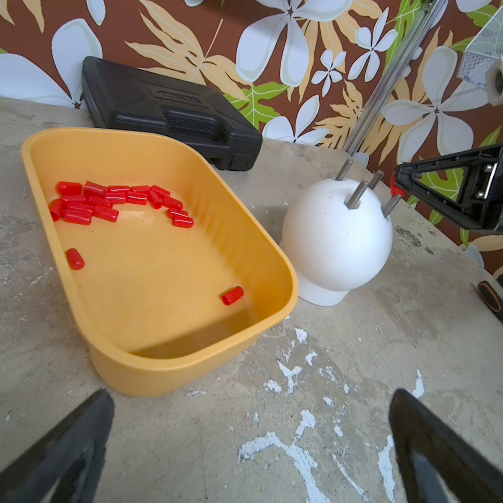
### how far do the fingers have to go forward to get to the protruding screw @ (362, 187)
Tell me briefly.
Approximately 20.1 centimetres.

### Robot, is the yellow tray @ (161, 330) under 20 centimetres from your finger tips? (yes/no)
Yes.

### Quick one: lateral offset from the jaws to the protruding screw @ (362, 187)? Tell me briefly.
10.2 centimetres right to line up with the protruding screw @ (362, 187).

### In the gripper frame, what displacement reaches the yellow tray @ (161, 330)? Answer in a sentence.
The TCP reaches the yellow tray @ (161, 330) after a tool-frame translation of 7.5 centimetres left, 7.1 centimetres down and 11.2 centimetres forward.

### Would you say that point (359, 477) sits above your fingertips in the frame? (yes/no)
No.

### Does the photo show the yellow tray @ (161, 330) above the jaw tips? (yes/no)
Yes.

